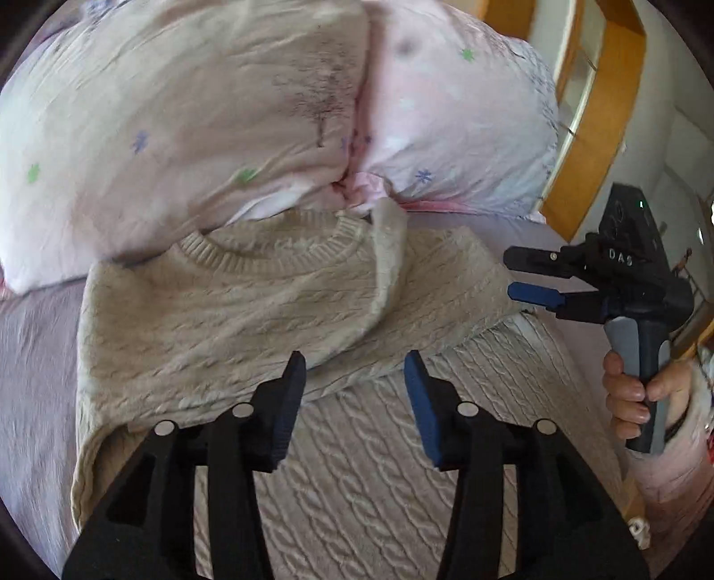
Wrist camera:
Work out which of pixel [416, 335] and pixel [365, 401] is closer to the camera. pixel [365, 401]
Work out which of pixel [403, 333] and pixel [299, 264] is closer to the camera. pixel [403, 333]
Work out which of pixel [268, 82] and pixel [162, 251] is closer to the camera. pixel [268, 82]
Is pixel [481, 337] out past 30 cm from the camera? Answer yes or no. no
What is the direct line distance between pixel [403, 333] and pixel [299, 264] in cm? 12.2
